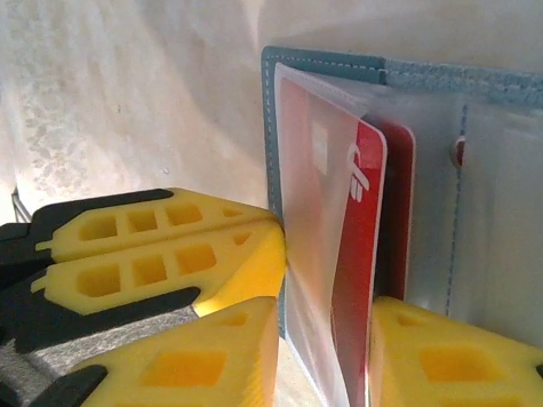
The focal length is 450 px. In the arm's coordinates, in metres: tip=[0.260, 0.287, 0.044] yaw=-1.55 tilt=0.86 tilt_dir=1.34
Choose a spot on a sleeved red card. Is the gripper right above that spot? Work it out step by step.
Sleeved red card: at (353, 260)
Going straight down, the gripper lands at: (344, 307)
Error right in the picture ~ 0.004 m
Error up in the picture ~ 0.014 m
Picture right, in the arm's axes = (cos(yaw), sin(yaw)) = (cos(-1.55), sin(-1.55)) = (0.021, -1.000)
Picture up, in the arm's axes = (-sin(yaw), cos(yaw)) = (1.000, 0.021)
Move = error right * picture right + error up * picture up = 0.004 * (0.021, -1.000) + 0.014 * (1.000, 0.021) = (0.014, -0.004) m
New position = tip + move = (0.260, 0.287) + (0.014, -0.004) = (0.274, 0.283) m
Length of the move = sqrt(0.014**2 + (-0.004)**2) = 0.015 m
Lined up (within 0.02 m)? 0.015 < 0.02, so yes
